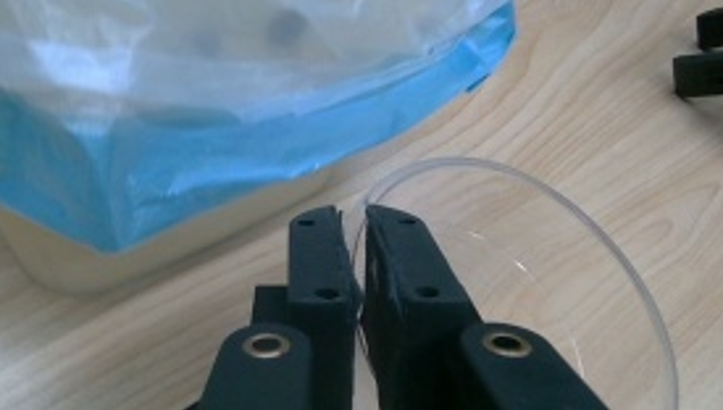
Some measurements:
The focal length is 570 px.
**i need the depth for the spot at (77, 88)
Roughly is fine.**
about 9cm

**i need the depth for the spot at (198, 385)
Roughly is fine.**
about 19cm

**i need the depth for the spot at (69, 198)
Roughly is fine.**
about 10cm

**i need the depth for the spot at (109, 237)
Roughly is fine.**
about 10cm

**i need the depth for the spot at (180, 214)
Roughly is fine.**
about 11cm

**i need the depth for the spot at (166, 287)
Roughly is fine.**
about 21cm

